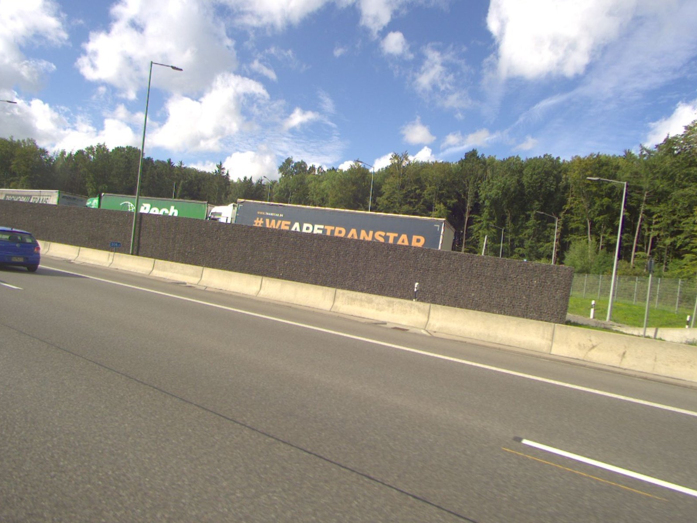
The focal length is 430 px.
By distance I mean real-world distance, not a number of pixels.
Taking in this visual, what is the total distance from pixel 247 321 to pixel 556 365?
286 inches

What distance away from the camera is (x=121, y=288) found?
560 inches

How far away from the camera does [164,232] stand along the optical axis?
26.7 metres

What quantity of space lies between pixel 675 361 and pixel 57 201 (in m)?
47.9

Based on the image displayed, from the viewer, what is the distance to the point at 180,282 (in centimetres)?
1891

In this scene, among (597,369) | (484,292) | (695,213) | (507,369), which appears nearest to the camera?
(507,369)

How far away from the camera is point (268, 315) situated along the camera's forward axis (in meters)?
12.1

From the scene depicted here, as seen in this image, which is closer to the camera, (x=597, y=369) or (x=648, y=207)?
(x=597, y=369)

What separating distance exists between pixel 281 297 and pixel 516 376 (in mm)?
10058

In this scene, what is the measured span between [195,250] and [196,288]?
26.5 ft

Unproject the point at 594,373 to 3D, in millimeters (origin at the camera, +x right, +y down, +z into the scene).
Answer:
(5445, 2374, 9280)

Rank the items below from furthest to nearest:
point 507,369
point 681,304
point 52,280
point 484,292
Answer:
point 681,304, point 484,292, point 52,280, point 507,369

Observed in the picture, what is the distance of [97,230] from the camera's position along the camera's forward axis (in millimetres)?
30875

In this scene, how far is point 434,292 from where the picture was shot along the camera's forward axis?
1962 centimetres

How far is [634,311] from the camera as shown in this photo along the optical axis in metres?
30.1

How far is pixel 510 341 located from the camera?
1149cm

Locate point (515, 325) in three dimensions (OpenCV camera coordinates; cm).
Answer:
(457, 170, 1159)

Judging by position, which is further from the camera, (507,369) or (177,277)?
(177,277)

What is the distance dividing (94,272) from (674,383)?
20.8m

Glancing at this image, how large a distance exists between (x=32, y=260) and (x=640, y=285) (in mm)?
46857

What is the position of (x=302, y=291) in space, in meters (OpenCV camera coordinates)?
(-1.69, 1.07, 15.70)

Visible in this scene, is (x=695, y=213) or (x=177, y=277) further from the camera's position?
(x=695, y=213)

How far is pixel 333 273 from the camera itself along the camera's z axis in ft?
70.9
